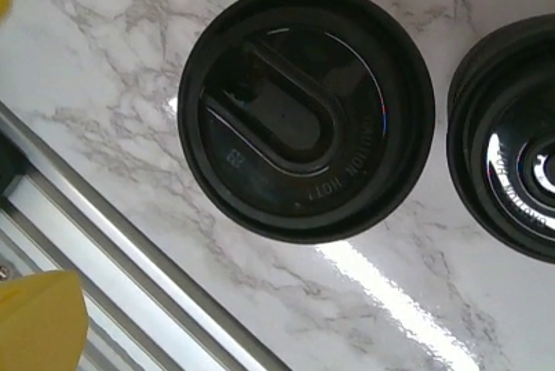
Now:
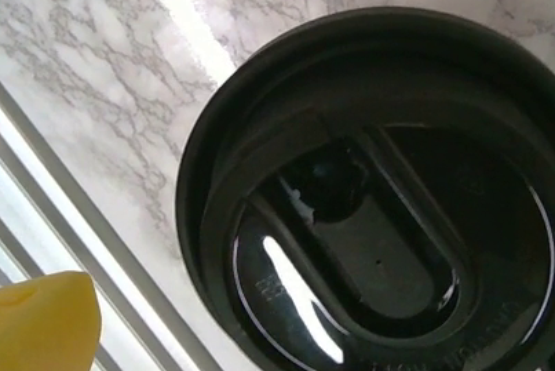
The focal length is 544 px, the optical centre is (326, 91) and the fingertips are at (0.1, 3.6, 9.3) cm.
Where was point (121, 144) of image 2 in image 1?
[177, 200]
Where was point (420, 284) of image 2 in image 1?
[311, 122]
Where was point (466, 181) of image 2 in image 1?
[313, 54]
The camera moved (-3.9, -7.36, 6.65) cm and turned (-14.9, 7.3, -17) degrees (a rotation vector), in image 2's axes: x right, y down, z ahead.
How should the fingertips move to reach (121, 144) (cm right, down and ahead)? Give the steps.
Match in image 1: (177, 200)
Lens distortion: small
With the camera's turn undone = (177, 200) rotated by (14.9, -7.3, 17) degrees = (96, 0)
Disparity in y = 0 - 144 = -144 px
Pixels from centre = 0 - 91 = -91 px
Depth = (focal length · move down - pixels from centre · move ahead) / disparity = (544 · (-7.36) - (-91) · 6.65) / (-144) = (-4003.84 - (-605.15)) / (-144) = -3398.69 / (-144) = 23.6 cm
Right of the camera = (x - centre x) · depth / focal length = (121 - 326) · 23.6 / 544 = -8.9 cm
Down from the camera = (y - centre y) · depth / focal length = (144 - 91) · 23.6 / 544 = 2.3 cm
Offset = (right, down, depth) - fingertips = (-8.9, 2.3, 23.6) - (0.1, 3.6, 9.3) = (-9.0, -1.3, 14.3) cm
Between the fingers? no
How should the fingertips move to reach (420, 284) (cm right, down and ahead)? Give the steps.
Match in image 1: (311, 122)
Lens distortion: small
With the camera's turn undone = (311, 122) rotated by (14.9, -7.3, 17) degrees = (253, -36)
Disparity in y = -36 - 284 = -320 px
Pixels from centre = -36 - 91 = -127 px
Depth = (focal length · move down - pixels from centre · move ahead) / disparity = (544 · (-7.36) - (-127) · 6.65) / (-320) = (-4003.84 - (-844.55)) / (-320) = -3159.29 / (-320) = 9.9 cm
Right of the camera = (x - centre x) · depth / focal length = (420 - 326) · 9.9 / 544 = 1.7 cm
Down from the camera = (y - centre y) · depth / focal length = (284 - 91) · 9.9 / 544 = 3.5 cm
Offset = (right, down, depth) - fingertips = (1.7, 3.5, 9.9) - (0.1, 3.6, 9.3) = (1.6, -0.1, 0.6) cm
Between the fingers? maybe
